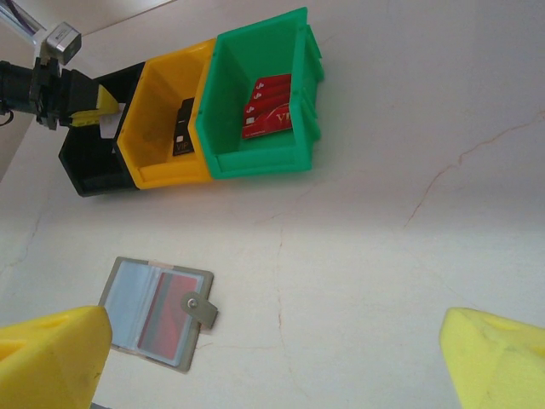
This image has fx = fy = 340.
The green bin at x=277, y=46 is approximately 131mm in width.
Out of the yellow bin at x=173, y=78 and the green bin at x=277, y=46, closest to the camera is the green bin.
